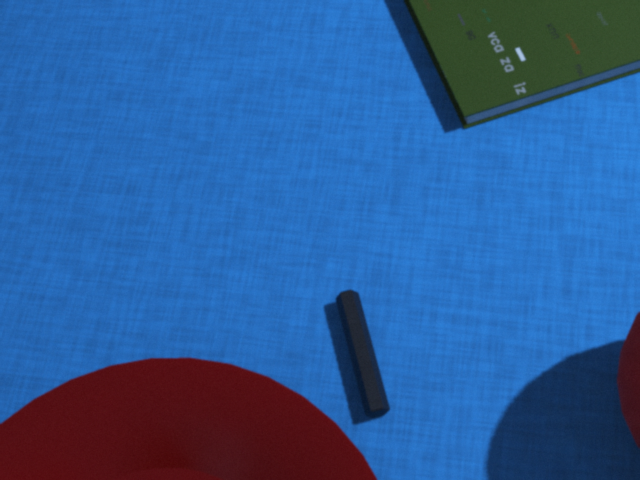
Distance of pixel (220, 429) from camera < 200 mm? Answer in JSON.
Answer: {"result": false}
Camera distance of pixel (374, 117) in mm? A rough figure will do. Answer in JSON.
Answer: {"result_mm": 438}
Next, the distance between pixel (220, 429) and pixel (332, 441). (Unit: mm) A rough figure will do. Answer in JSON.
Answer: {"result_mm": 42}
